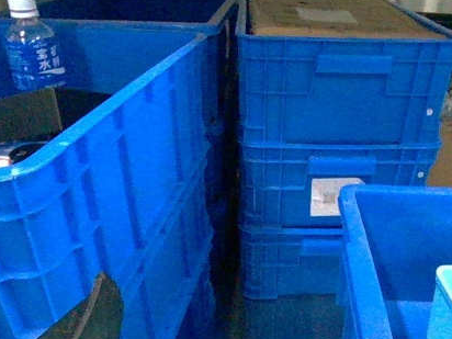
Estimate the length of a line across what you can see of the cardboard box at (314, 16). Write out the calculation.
True span ≈ 27.8 cm
Endpoints: (249, 12), (418, 23)
Apparent span = √((418 - 249)² + (23 - 12)²) = 169 px
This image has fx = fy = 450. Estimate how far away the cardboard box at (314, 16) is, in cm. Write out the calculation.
Distance from the camera = focal length × true span / apparent span = 450 × 27.8 / 169 = 74.0 cm
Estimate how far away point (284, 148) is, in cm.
66.9
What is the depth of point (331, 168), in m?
0.681
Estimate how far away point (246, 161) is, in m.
0.679
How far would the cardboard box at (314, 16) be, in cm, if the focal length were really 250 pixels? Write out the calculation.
Distance from the camera = focal length × true span / apparent span = 250 × 27.8 / 169 = 41.1 cm
